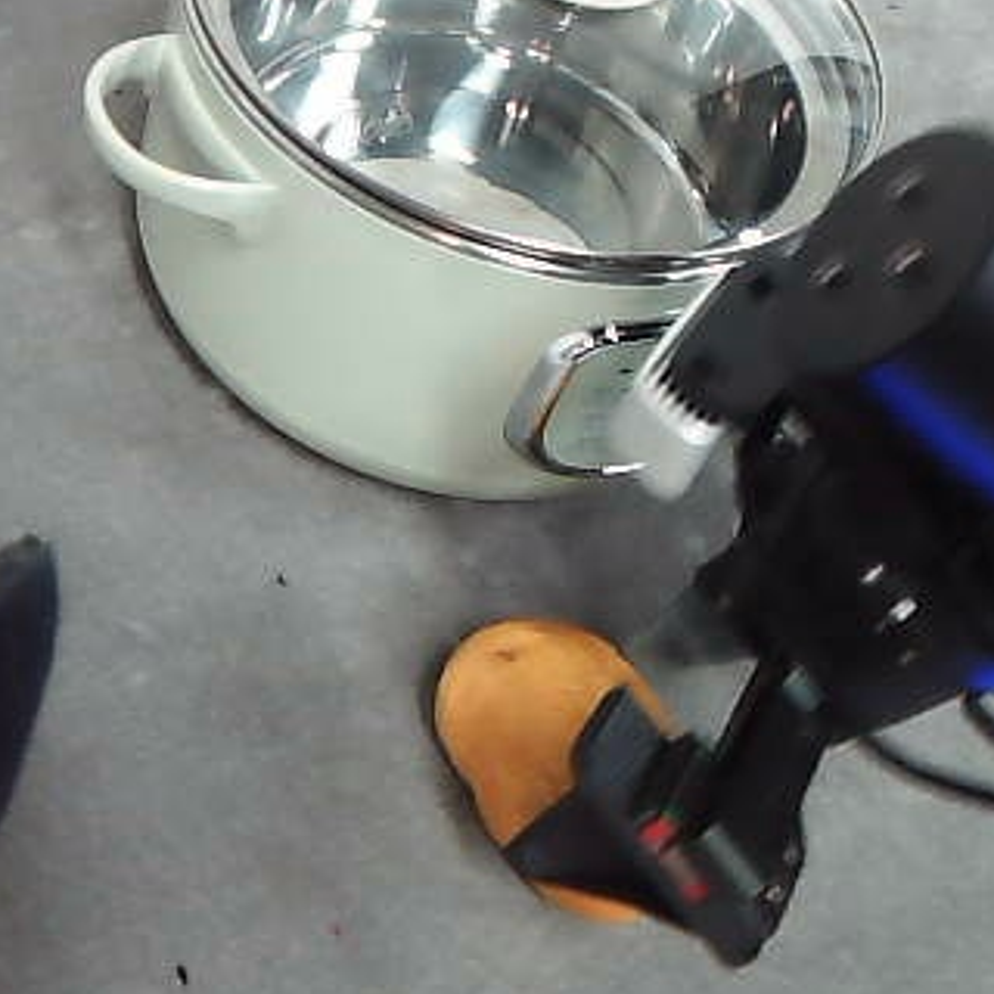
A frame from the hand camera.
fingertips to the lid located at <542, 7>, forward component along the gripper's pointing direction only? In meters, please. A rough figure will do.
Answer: 0.33 m
